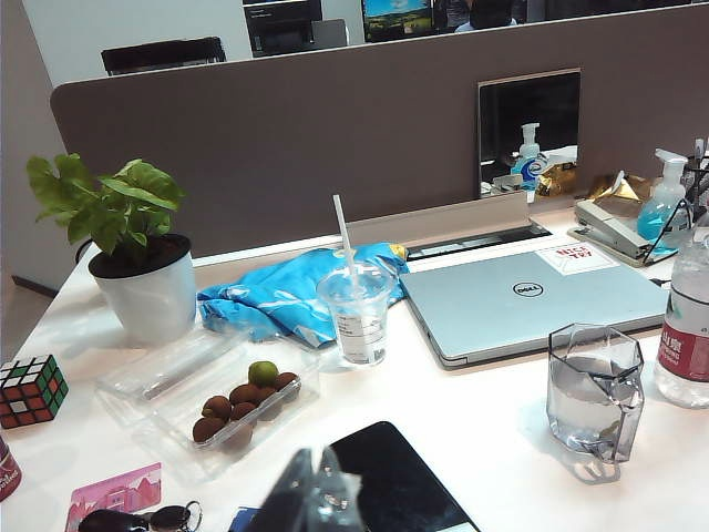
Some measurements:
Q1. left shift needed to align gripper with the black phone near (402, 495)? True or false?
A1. false

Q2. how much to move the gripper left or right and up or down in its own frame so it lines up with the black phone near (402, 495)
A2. 1.6 inches right and 12.4 inches down

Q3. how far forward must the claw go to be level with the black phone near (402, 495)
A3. 9.0 inches

